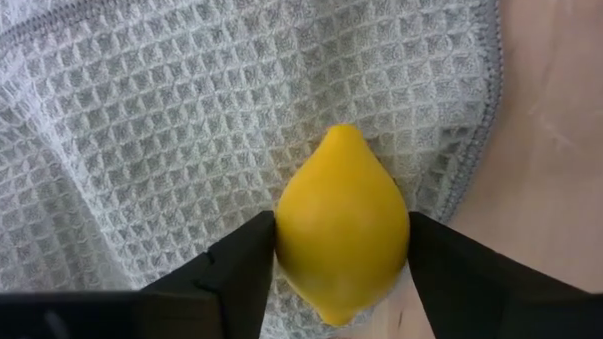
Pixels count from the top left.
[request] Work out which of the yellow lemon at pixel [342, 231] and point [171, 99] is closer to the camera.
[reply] The yellow lemon at pixel [342, 231].
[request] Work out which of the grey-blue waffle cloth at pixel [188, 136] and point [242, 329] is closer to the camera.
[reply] Point [242, 329].
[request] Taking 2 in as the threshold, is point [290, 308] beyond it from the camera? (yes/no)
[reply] Yes.
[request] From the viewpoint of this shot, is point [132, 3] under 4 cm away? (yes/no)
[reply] No.
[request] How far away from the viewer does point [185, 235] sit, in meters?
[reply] Roughly 0.129 m.
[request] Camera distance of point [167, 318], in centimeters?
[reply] Roughly 4.3 cm.
